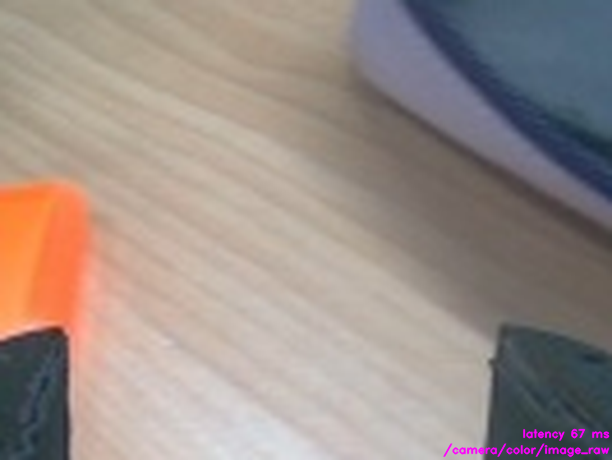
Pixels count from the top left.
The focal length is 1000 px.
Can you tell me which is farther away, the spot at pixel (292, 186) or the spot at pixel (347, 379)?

the spot at pixel (292, 186)

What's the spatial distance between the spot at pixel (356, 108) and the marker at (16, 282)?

9 cm

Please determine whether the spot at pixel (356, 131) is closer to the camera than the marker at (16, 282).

nope

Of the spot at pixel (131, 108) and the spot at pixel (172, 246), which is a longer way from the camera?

the spot at pixel (131, 108)

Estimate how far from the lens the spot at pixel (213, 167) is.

22 cm

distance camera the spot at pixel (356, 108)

23 cm

